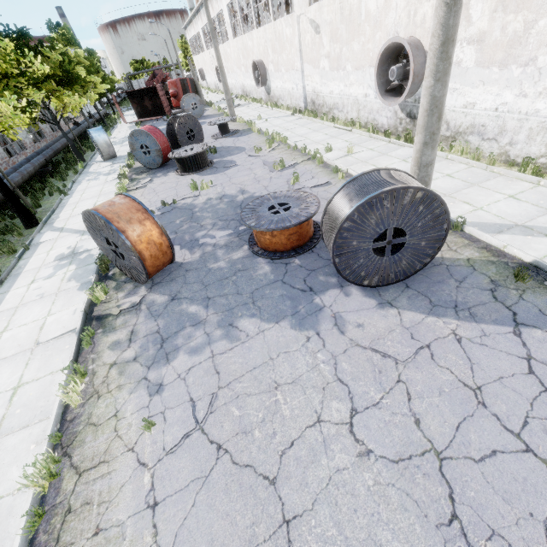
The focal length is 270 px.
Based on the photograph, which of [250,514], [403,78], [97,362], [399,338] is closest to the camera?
[250,514]

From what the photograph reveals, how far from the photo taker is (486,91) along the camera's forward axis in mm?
8328

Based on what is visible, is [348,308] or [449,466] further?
[348,308]

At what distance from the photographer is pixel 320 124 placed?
16516mm

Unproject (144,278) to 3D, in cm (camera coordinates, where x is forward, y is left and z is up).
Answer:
(661, 313, -11)

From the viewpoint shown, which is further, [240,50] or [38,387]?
[240,50]

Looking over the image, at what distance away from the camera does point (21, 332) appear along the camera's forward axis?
254 inches

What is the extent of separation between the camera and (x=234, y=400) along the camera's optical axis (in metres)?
4.26

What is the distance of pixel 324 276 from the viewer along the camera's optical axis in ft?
19.9

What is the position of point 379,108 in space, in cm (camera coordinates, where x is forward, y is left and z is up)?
(1272, -495, 765)

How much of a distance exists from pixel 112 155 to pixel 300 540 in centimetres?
2266

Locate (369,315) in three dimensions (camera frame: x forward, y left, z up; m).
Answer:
(5.04, -1.77, -0.78)

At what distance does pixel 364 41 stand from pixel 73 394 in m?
16.3

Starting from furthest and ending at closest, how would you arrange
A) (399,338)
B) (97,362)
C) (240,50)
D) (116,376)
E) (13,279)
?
(240,50)
(13,279)
(97,362)
(116,376)
(399,338)

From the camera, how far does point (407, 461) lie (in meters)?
3.29

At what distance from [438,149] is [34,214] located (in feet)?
57.8

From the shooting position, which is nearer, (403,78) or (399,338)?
(399,338)

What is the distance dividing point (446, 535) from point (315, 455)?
4.76 feet

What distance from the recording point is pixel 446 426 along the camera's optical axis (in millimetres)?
3498

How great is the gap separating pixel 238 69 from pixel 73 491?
3726cm

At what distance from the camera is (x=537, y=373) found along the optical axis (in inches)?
149

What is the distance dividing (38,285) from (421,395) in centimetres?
994

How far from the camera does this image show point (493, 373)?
3.88 metres
